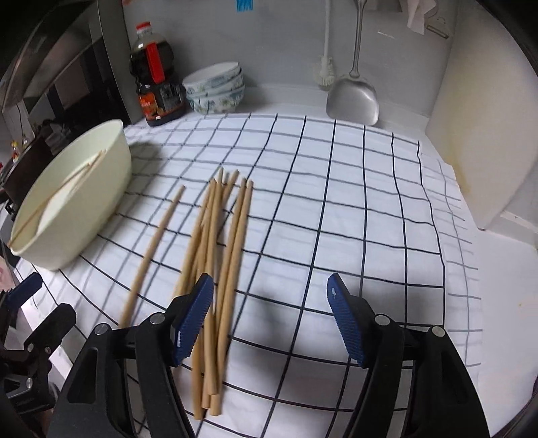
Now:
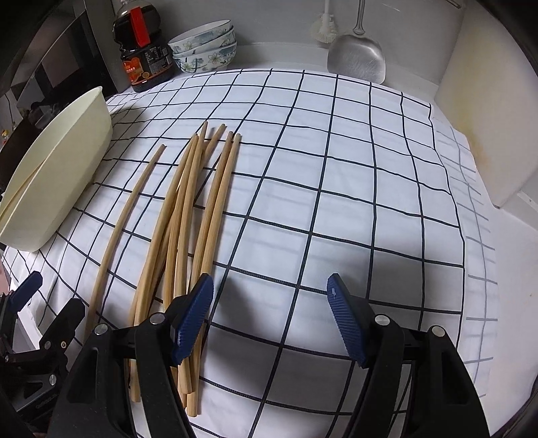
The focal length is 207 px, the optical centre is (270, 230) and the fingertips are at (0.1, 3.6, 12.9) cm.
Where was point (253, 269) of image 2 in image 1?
[267, 295]
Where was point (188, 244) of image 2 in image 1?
[213, 274]
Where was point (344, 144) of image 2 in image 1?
[340, 188]
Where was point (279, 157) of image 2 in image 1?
[286, 202]
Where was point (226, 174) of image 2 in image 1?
[242, 216]
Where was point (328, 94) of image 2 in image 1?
[327, 139]
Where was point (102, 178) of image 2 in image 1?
[125, 210]
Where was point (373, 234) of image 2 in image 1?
[363, 266]
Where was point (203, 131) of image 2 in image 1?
[220, 176]
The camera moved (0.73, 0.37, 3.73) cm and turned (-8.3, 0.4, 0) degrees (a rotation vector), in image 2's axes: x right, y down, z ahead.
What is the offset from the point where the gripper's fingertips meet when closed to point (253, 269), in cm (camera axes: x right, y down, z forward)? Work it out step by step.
Match in image 1: (267, 295)
Lens distortion: small
Without the rotation = (267, 295) rotated by (8.3, -0.4, 0) degrees = (266, 263)
Parallax in x = 266 - 253 = 13 px
Pixels from centre = 266 - 270 = -4 px
Depth = (focal length × move right - pixels from centre × move ahead) / parallax = (207 × 0.73 - (-4) × 3.73) / 13 = (151.11 - (-14.92)) / 13 = 166.03 / 13 = 12.8 cm
Right of the camera = (x - centre x) × depth / focal length = (253 - 270) × 12.8 / 207 = -1.1 cm
Down from the camera = (y - centre y) × depth / focal length = (269 - 230) × 12.8 / 207 = 2.4 cm
From the fingertips = (right, down, depth) - fingertips = (-1.1, 2.4, 12.8) - (0.1, 3.6, 12.9) = (-1.2, -1.2, -0.1) cm
Would the fingertips close on that exact spot? maybe
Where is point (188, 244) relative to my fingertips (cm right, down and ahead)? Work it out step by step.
Match in image 1: (213, 274)
Lens distortion: too large to triangulate
Estimated depth ≈ 13.9 cm
Right of the camera ≈ -5.8 cm
Down from the camera ≈ 1.0 cm
From the fingertips = (right, down, depth) - fingertips = (-5.8, 1.0, 13.9) - (0.1, 3.6, 12.9) = (-5.9, -2.6, 1.0) cm
Would the fingertips close on that exact spot? no
